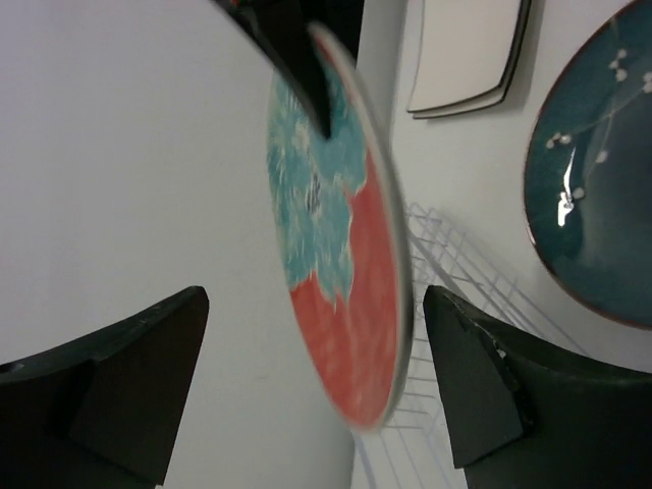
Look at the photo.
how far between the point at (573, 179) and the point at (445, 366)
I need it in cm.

~25.7 centimetres

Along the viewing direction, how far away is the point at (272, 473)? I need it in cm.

~89.8 centimetres

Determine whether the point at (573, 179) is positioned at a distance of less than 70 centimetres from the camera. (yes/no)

yes

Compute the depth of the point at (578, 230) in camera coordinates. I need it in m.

~0.295 metres

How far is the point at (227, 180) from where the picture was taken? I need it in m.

~0.736 metres

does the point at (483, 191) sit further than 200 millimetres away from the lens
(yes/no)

yes

